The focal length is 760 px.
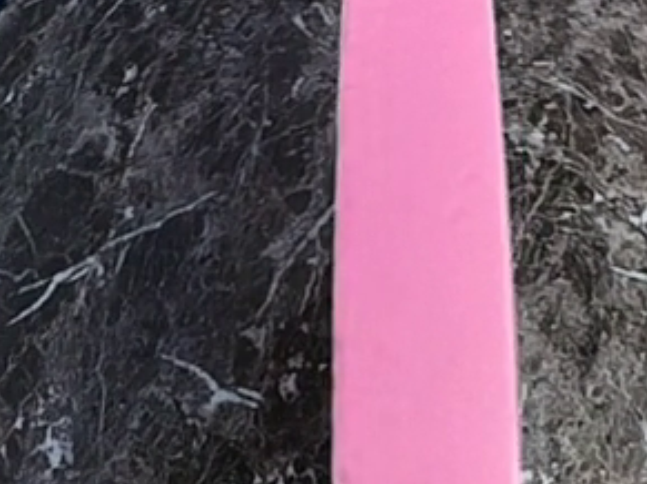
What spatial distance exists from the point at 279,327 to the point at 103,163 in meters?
0.18

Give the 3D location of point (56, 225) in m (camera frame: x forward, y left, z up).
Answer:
(0.504, 0.184, 0.011)

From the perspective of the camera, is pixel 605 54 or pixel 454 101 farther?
pixel 605 54

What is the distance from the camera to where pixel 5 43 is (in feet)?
1.90

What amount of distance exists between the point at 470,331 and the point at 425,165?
0.02 m

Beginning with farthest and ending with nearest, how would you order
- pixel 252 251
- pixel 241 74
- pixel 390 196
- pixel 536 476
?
pixel 241 74, pixel 252 251, pixel 536 476, pixel 390 196

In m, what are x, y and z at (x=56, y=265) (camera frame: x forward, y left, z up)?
(0.493, 0.180, -0.016)

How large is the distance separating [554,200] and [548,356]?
0.294 feet

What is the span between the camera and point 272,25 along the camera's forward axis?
510 millimetres

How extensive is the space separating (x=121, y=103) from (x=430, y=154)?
470mm

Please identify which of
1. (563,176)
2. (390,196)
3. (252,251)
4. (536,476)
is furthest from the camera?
(252,251)

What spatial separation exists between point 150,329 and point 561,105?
283mm

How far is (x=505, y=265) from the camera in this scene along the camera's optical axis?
83mm

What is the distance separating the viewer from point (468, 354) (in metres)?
0.08

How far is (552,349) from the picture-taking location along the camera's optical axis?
1.283 ft

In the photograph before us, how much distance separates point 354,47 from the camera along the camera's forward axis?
95mm

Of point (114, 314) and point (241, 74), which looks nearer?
point (114, 314)

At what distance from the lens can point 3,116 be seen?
1.813 feet

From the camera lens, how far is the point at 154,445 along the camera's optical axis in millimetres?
434

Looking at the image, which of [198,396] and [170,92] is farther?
[170,92]

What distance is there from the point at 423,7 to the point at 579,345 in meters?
0.33

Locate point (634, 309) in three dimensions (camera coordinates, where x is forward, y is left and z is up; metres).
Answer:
(0.385, -0.167, -0.037)

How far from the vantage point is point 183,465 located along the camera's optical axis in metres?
0.43
